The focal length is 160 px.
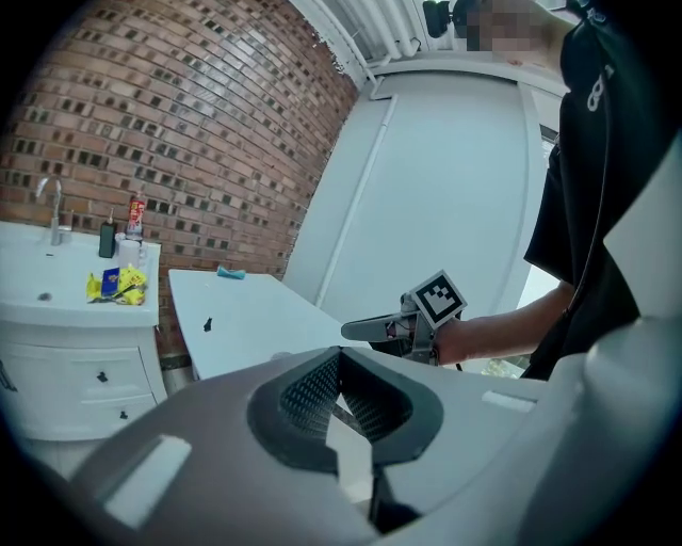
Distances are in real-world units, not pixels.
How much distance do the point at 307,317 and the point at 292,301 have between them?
14.2 cm

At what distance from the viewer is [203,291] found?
1.638 feet

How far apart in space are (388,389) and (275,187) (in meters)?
1.058

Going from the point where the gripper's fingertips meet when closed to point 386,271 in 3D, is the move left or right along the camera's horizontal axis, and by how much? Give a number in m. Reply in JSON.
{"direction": "right", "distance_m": 0.227}

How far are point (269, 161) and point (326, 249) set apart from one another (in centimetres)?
62.2

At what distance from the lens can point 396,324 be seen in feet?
0.727

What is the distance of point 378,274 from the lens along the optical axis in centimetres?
85.5

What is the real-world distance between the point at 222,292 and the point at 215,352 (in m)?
0.324

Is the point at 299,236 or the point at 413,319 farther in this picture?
the point at 299,236

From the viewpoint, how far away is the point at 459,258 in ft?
2.173

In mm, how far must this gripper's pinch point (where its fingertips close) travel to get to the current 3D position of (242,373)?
73

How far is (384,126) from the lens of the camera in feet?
2.776

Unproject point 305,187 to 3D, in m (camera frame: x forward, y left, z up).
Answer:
(1.022, 0.252, 0.581)

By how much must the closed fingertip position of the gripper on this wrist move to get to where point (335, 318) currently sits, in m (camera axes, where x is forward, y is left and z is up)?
(0.849, 0.049, -0.234)

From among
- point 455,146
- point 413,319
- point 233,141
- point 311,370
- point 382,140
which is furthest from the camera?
point 382,140

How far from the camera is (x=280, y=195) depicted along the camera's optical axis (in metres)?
0.911

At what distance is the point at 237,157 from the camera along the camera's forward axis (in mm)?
613

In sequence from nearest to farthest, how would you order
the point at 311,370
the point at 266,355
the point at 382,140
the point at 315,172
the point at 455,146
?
the point at 311,370, the point at 266,355, the point at 455,146, the point at 382,140, the point at 315,172

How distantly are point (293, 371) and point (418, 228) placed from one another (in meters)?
0.855

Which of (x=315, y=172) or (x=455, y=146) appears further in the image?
(x=315, y=172)

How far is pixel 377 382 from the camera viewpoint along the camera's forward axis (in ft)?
0.215

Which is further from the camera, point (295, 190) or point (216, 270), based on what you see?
point (295, 190)

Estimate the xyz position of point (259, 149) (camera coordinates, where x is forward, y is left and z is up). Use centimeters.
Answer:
(67.9, 43.6, 64.4)

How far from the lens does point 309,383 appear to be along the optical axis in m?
0.068

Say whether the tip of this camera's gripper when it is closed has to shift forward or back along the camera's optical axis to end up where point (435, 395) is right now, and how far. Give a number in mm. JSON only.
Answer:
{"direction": "back", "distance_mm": 61}

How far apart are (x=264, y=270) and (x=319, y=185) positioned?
0.720 m

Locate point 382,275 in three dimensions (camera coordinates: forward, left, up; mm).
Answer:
(847, -215, -23)
